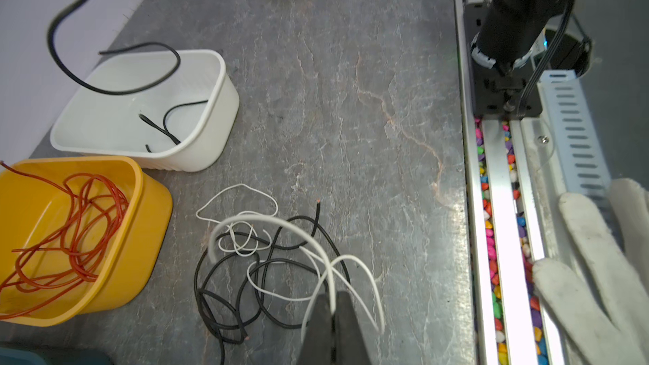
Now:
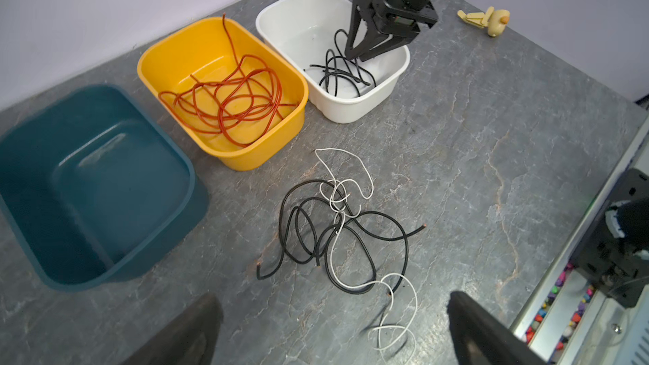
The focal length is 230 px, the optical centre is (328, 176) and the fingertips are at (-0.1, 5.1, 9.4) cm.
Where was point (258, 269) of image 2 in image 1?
out of view
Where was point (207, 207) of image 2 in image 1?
out of view
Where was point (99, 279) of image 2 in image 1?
out of view
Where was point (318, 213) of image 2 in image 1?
[237, 270]
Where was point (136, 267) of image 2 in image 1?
out of view
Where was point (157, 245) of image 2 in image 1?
out of view
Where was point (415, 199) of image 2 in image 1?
[319, 176]
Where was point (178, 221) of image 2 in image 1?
out of view
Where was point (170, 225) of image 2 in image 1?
out of view
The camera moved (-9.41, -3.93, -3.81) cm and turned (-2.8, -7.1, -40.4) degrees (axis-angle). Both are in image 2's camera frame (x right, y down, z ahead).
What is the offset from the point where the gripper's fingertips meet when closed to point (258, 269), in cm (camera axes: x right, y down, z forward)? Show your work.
Match in image 1: out of view, so can't triangulate
Depth by eye ≈ 28.5 cm
Right of the camera ≈ -8.7 cm
Down from the camera ≈ 10.8 cm
Offset = (right, down, depth) - fingertips = (-8.7, 10.8, 28.5) - (-0.1, 5.1, 9.4) = (-8.6, 5.7, 19.1) cm
Would the fingertips close on that exact spot? no
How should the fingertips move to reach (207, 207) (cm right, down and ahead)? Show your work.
Match in image 1: out of view, so can't triangulate
Depth by eye ≈ 30.6 cm
Right of the camera ≈ -16.2 cm
Down from the camera ≈ 3.8 cm
Offset = (right, down, depth) - fingertips = (-16.2, 3.8, 30.6) - (-0.1, 5.1, 9.4) = (-16.1, -1.3, 21.2) cm
Would the fingertips close on that exact spot? no
